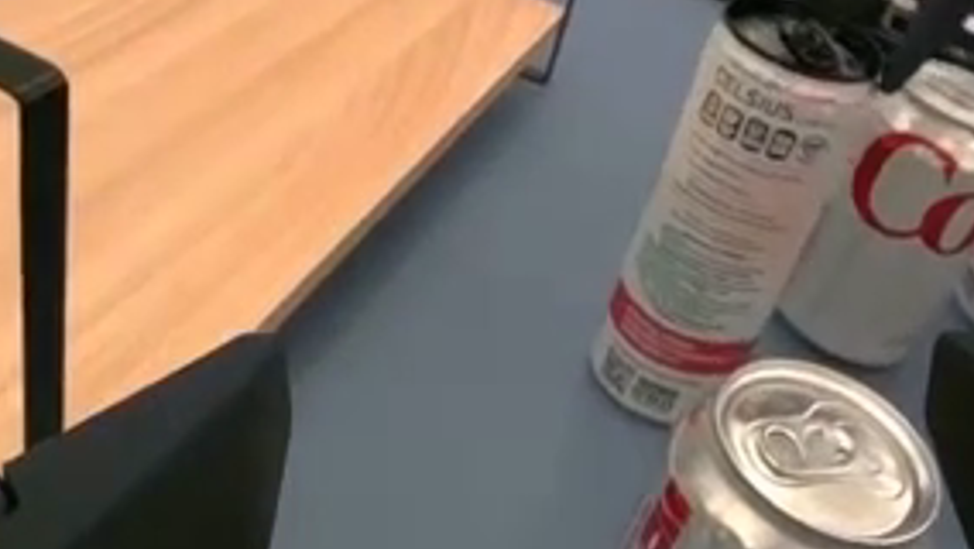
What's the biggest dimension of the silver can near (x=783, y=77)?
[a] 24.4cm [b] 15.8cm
[b]
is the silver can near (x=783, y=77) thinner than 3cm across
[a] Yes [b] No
[b]
